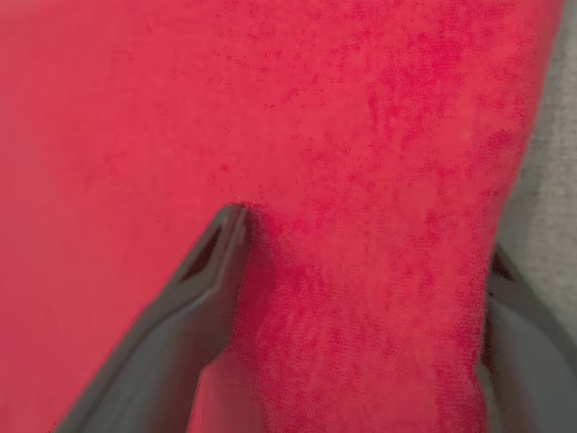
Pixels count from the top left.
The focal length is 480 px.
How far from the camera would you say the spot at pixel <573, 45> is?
0.082m
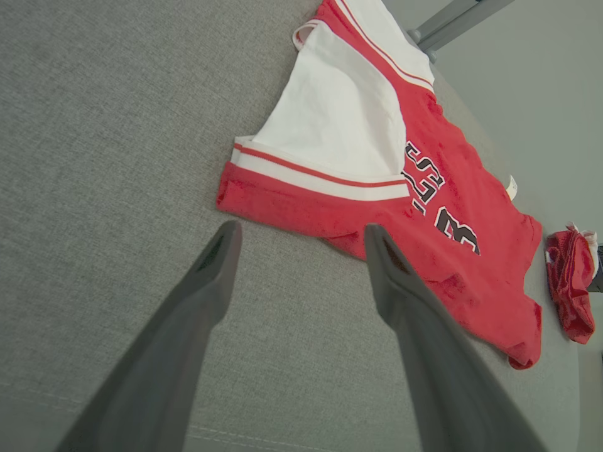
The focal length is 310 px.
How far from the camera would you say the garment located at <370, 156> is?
0.242m
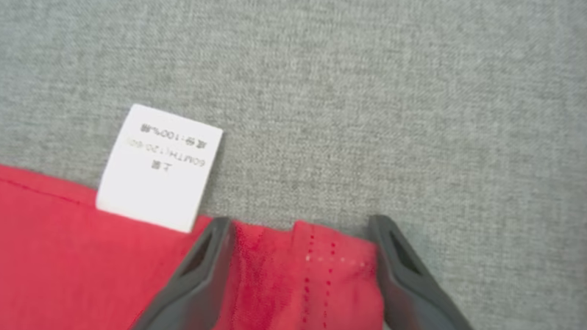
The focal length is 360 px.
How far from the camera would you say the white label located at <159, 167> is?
0.099m
